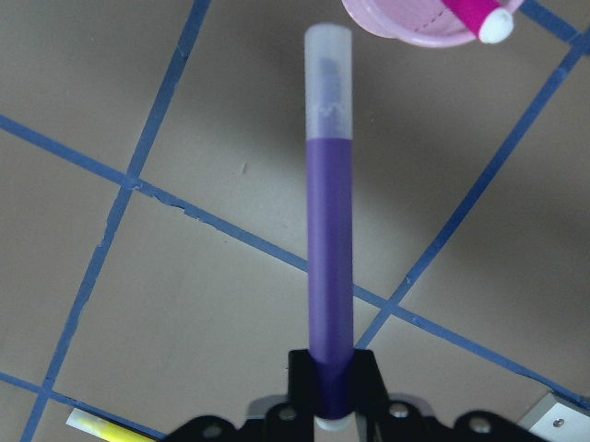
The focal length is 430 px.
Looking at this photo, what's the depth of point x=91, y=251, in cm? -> 35.0
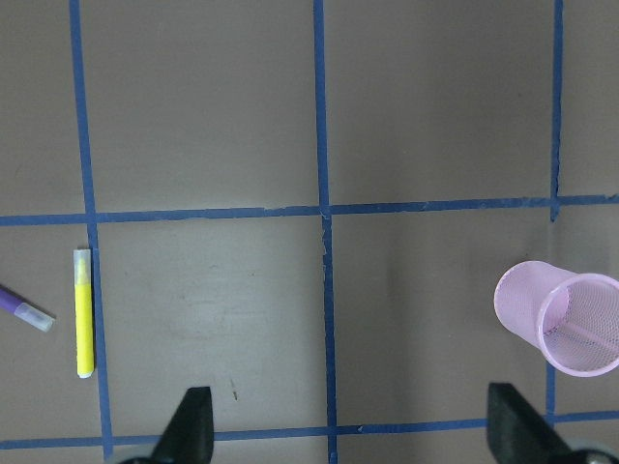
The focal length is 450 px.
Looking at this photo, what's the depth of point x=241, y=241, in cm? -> 46.1
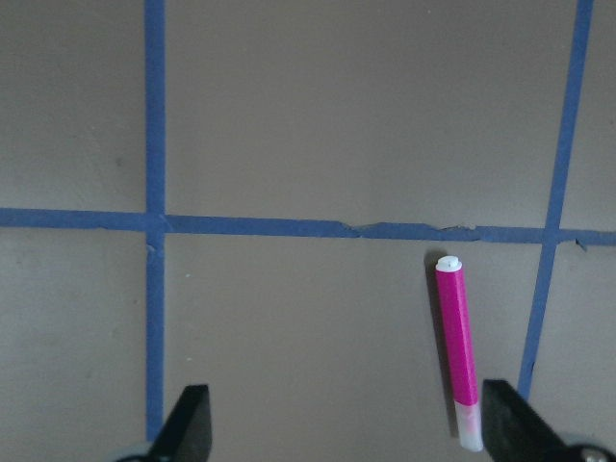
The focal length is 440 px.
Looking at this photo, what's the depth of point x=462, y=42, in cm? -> 24.7
